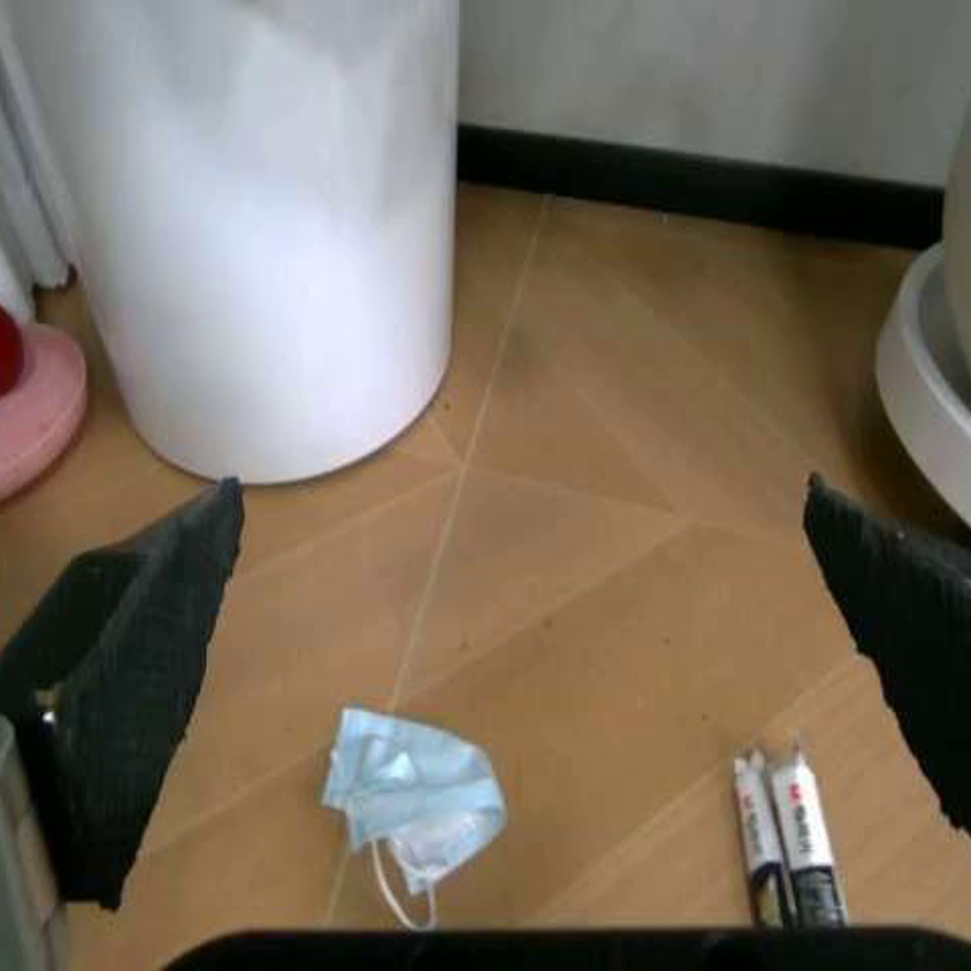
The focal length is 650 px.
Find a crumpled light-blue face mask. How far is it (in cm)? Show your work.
Position in the image: (411, 791)
Endpoints: (330, 752), (471, 857)
Size in pixels = √((471 − 330)² + (857 − 752)²) = 176 px
True size ≈ 10.8 cm
Distance from the camera = focal length × true size / size in pixels = 650 × 10.8 / 176 = 39.9 cm
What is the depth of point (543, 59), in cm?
83.9
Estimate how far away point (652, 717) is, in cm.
46.5
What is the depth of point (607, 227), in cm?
84.7
